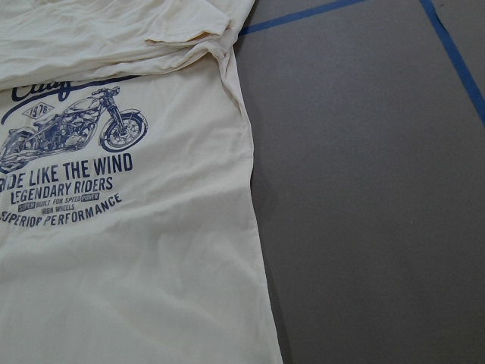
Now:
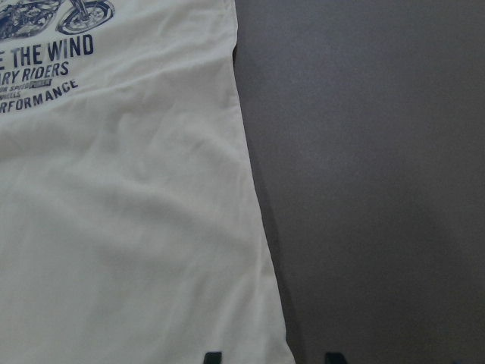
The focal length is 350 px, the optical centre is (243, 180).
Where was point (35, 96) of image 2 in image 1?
[86, 209]
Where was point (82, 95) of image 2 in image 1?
[127, 213]
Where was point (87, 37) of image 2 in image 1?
[127, 155]
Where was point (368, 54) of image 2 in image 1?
[366, 180]
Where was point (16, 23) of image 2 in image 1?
[63, 133]
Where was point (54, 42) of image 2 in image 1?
[99, 159]
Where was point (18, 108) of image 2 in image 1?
[73, 220]
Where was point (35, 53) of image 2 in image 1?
[84, 168]
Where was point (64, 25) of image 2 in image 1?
[105, 138]
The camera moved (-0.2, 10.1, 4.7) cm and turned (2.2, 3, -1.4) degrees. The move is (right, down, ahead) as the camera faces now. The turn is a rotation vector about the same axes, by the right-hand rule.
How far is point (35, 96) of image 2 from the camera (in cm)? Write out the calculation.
In image 1: (86, 209)
Lens distortion: small
Corrected for the turn = (86, 209) rotated by (-2.2, -3, 1.4) degrees = (62, 219)
Shift in y = 219 - 96 = 123 px
Pixels from centre = 219 - 180 = 39 px
Depth = (focal length * move down - pixels from centre * move ahead) / shift = (350 * 10.1 - 39 * 4.7) / 123 = (3535 - 183.3) / 123 = 3351.7 / 123 = 27.2 cm
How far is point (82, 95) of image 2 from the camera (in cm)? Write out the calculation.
In image 1: (127, 213)
Lens distortion: small
Corrected for the turn = (127, 213) rotated by (-2.2, -3, 1.4) degrees = (105, 224)
Shift in y = 224 - 95 = 129 px
Pixels from centre = 224 - 180 = 44 px
Depth = (focal length * move down - pixels from centre * move ahead) / shift = (350 * 10.1 - 44 * 4.7) / 129 = (3535 - 206.8) / 129 = 3328.2 / 129 = 25.8 cm
